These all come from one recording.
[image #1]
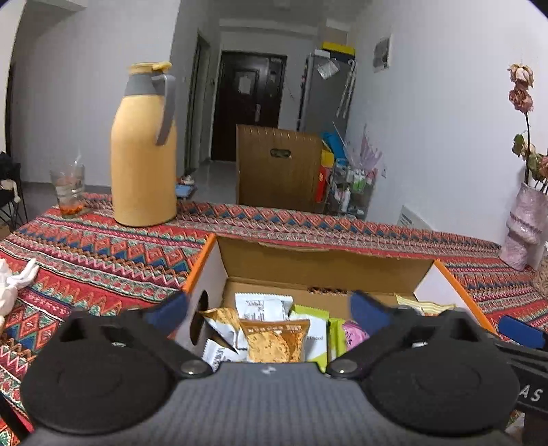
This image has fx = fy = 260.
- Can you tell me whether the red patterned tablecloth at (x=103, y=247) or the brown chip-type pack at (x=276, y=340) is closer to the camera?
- the brown chip-type pack
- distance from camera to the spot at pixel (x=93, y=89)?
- 2022 millimetres
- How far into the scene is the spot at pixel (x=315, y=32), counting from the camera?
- 3373 millimetres
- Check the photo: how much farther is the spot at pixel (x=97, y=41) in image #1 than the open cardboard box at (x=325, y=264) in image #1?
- 1435 millimetres
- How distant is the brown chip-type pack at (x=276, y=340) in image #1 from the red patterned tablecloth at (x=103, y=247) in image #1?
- 338 millimetres
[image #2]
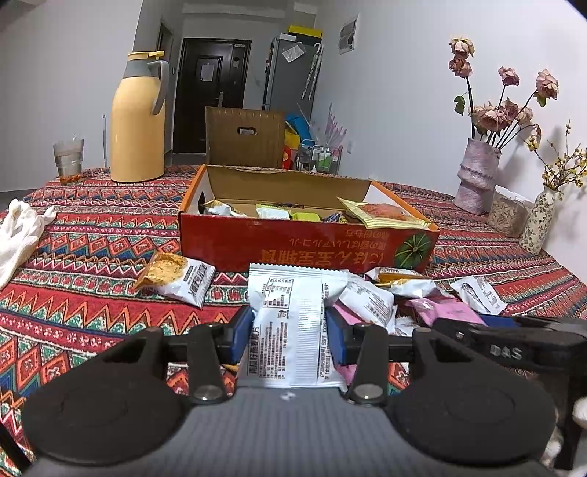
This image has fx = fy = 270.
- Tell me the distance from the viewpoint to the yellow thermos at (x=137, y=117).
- 484 millimetres
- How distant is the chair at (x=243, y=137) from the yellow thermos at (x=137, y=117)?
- 742 millimetres
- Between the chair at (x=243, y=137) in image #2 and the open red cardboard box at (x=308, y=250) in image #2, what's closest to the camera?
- the open red cardboard box
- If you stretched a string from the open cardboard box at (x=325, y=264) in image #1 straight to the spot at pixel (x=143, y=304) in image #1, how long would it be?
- 238 millimetres
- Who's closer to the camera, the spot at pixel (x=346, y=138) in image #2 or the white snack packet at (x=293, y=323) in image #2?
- the white snack packet at (x=293, y=323) in image #2
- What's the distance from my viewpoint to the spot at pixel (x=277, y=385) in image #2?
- 115 millimetres
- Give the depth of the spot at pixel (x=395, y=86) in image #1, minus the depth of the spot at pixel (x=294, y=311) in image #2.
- 1417 millimetres
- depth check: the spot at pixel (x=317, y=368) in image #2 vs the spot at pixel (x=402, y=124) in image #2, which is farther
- the spot at pixel (x=402, y=124) in image #2
